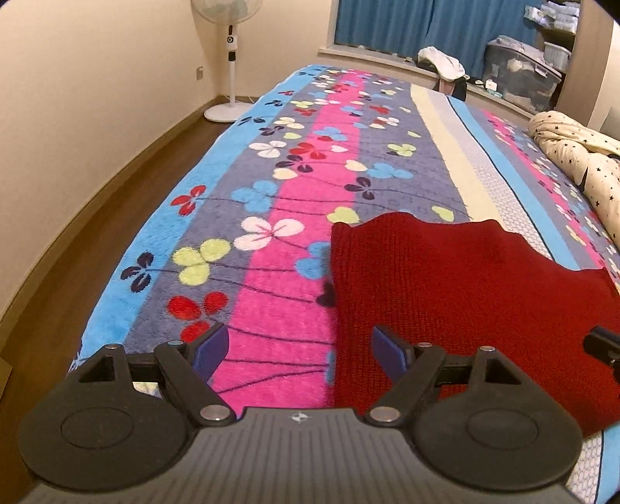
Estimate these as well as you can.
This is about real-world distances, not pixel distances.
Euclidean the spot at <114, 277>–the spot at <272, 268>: 18.7 cm
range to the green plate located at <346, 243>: Green plate not found
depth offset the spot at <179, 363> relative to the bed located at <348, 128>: -54.8 cm
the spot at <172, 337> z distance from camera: 23.7 cm
